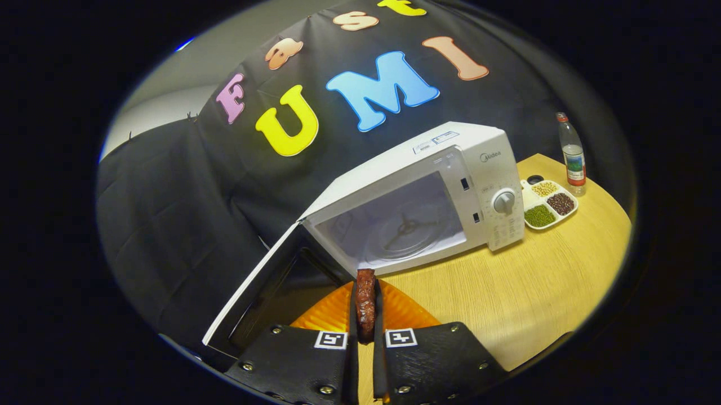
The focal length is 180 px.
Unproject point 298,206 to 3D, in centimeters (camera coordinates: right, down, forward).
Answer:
(-32.6, -2.1, 85.0)

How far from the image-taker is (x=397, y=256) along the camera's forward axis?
0.385m

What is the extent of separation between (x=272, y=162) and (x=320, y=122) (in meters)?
0.323

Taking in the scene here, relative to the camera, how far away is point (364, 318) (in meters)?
0.085

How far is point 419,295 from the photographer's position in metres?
0.301

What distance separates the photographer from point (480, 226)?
253mm

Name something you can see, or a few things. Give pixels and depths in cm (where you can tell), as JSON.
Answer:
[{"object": "table", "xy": [507, 292], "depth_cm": 19.2}, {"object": "brown food", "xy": [365, 301], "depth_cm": 9.8}, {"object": "bottle", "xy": [572, 154]}, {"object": "orange plate", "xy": [333, 314], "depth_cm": 8.8}, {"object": "open microwave door", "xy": [265, 292], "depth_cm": 19.5}]

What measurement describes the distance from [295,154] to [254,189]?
0.345 metres

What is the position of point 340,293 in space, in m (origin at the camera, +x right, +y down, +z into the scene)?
(-0.017, 0.066, 0.114)

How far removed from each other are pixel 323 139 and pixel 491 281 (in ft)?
2.425

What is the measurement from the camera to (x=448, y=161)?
0.210 m

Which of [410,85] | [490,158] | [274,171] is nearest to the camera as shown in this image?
[490,158]

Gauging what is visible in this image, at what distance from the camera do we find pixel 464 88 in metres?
0.449

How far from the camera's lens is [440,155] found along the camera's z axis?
0.690 feet

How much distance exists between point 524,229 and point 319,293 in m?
0.387

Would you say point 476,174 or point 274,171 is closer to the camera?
point 476,174

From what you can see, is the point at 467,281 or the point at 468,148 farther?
the point at 467,281

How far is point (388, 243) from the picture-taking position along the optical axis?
0.441 m
